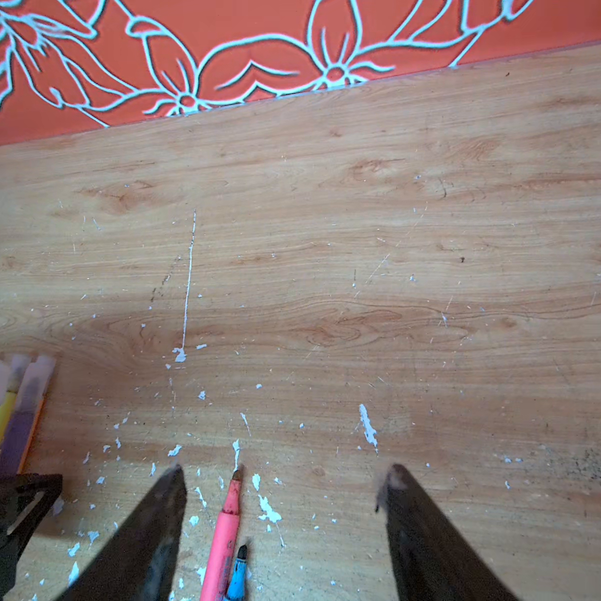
To line up with the gripper, the blue pen @ 237,572 should be shifted sideways, as seen in the image, to the right.
The pink-red pen @ 224,525 is offset from the blue pen @ 237,572, in the camera's directions, by 0.4 inches left, 0.8 inches up and 0.5 inches forward.
